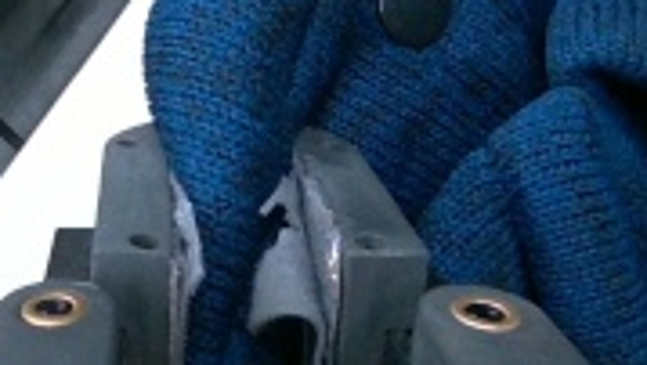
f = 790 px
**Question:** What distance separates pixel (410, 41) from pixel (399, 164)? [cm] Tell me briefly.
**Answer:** Around 1.6 centimetres, point to point.

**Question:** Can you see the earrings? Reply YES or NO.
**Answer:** NO.

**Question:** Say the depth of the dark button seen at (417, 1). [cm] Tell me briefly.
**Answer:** The depth is 11.1 centimetres.

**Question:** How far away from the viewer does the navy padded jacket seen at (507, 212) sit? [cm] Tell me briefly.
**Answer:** I don't see a navy padded jacket.

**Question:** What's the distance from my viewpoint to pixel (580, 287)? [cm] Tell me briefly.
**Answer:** It's roughly 11.0 centimetres from the lens.

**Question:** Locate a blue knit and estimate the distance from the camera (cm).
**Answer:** (623, 81), 11.6 centimetres

